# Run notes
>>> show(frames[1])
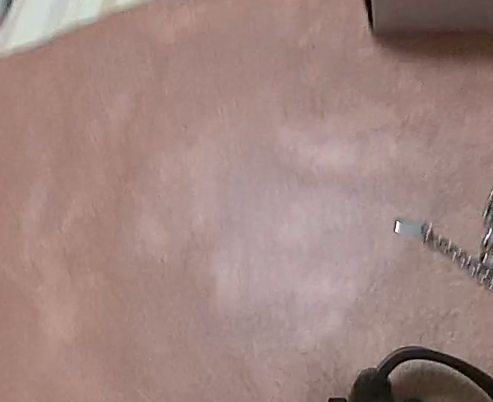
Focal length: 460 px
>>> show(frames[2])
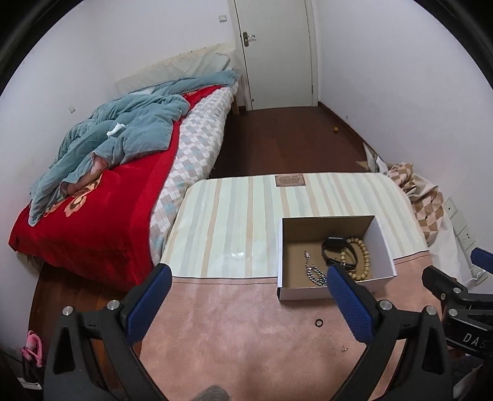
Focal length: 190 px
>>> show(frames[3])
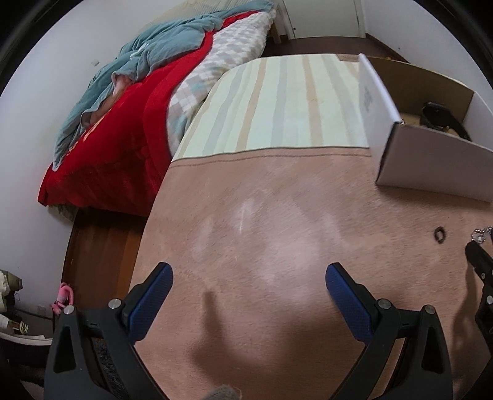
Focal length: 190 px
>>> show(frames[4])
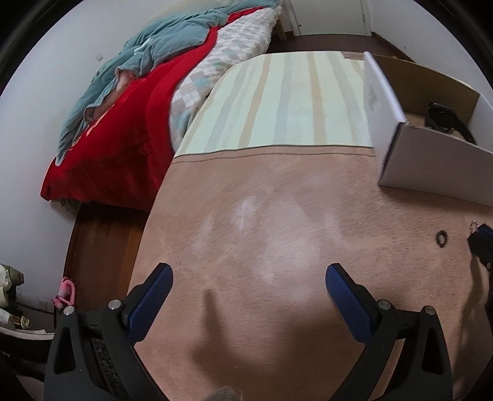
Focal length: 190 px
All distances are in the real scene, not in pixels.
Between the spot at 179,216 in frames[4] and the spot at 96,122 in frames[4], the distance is 57.3 centimeters.
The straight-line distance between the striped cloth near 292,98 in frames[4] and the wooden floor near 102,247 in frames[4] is 130.0 centimeters.
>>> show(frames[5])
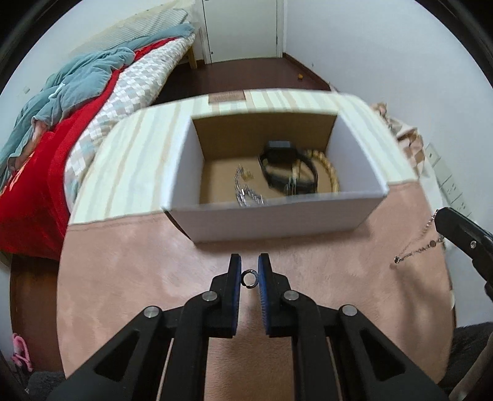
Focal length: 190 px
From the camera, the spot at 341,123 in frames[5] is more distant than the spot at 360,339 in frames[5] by 14.7 centimeters.
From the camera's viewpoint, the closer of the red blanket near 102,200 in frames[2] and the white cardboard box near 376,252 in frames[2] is the white cardboard box.
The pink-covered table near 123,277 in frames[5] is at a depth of 16.9 centimeters.
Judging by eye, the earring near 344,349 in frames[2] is 20.6 centimeters from the camera.
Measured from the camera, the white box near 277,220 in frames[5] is 15.5 centimeters away.
